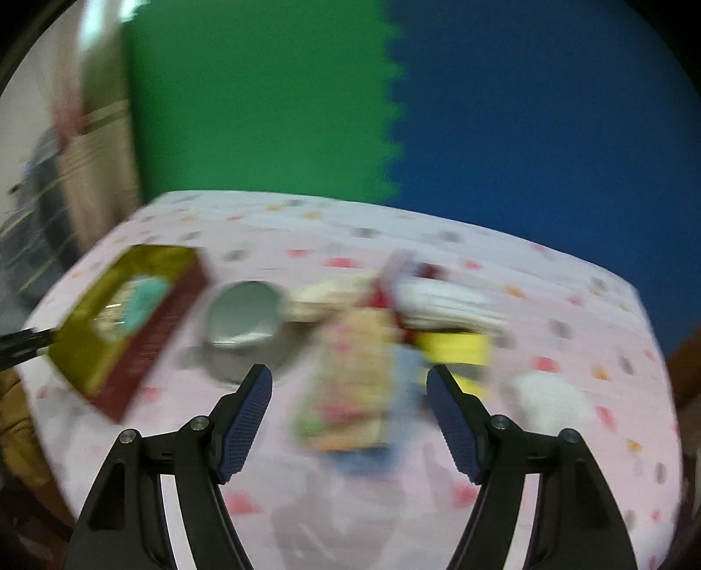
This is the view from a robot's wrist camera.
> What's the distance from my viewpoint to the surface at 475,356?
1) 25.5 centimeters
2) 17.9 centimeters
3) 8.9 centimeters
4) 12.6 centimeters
2
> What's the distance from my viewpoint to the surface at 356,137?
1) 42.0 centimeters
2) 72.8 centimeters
1
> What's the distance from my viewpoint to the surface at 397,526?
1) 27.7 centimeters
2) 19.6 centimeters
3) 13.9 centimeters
3
